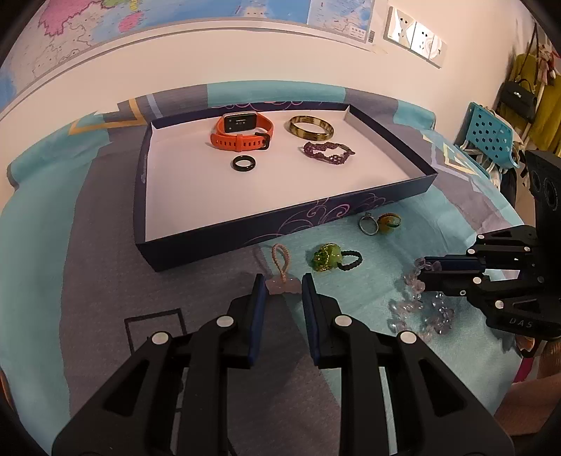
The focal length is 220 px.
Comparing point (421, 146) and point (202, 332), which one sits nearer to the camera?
point (202, 332)

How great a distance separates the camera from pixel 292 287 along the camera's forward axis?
13.0 centimetres

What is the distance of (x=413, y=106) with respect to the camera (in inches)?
16.72

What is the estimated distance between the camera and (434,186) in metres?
0.24

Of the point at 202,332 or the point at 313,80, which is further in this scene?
the point at 313,80

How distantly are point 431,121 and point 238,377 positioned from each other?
713mm

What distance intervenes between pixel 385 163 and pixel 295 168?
0.425 feet

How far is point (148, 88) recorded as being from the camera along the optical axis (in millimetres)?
229

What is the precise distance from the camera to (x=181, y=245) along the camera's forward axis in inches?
4.52

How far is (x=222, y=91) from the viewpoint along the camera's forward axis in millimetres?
269

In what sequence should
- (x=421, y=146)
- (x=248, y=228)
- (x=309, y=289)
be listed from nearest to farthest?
(x=309, y=289) < (x=248, y=228) < (x=421, y=146)

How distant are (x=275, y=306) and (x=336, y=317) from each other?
0.172 ft

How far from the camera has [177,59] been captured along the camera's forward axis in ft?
0.71

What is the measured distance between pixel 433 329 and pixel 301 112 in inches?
11.81

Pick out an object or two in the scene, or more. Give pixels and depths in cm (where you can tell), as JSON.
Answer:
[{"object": "black ring", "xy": [244, 163]}, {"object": "amber bangle", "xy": [311, 128]}, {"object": "navy tray", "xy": [287, 218], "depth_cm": 13.9}, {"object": "blue chair", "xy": [491, 137]}, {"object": "purple bead bracelet", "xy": [328, 153]}, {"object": "black band", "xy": [329, 258]}]

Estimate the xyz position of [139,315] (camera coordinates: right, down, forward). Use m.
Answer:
(-0.088, 0.055, 0.102)

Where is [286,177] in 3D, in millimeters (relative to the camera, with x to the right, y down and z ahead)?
(4, -45, 197)

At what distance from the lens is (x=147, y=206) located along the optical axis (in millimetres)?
153
